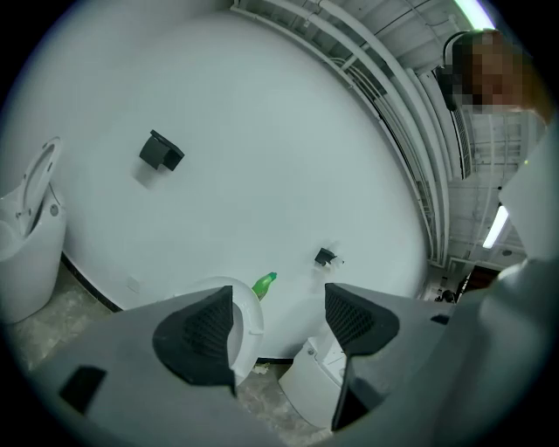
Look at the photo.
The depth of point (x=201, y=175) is 22.2 inches.
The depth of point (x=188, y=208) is 21.9 inches.
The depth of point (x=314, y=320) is 36.7 inches.
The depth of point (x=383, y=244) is 46.7 inches.
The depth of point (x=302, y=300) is 33.7 inches.
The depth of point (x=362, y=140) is 37.5 inches.
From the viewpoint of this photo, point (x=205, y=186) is 22.7 inches away.
